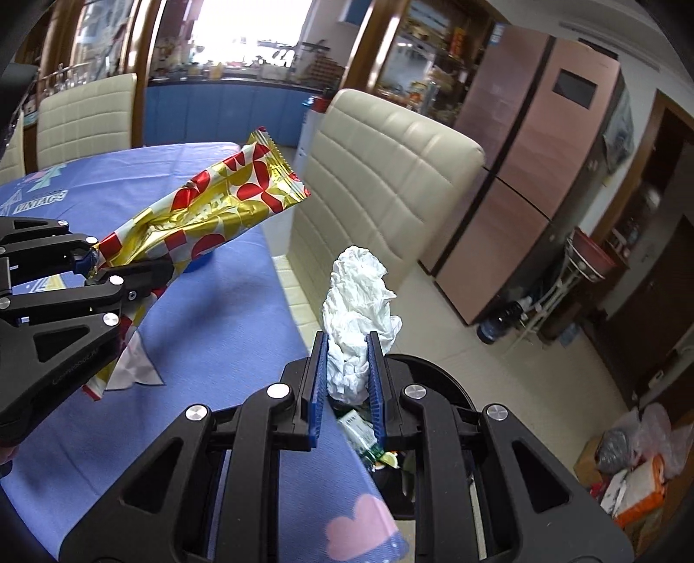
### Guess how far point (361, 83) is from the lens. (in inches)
60.4

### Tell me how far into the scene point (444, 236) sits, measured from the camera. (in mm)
1562

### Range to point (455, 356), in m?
1.289

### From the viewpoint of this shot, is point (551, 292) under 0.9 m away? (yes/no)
no

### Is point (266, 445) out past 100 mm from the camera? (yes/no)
no

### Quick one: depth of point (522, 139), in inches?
38.5

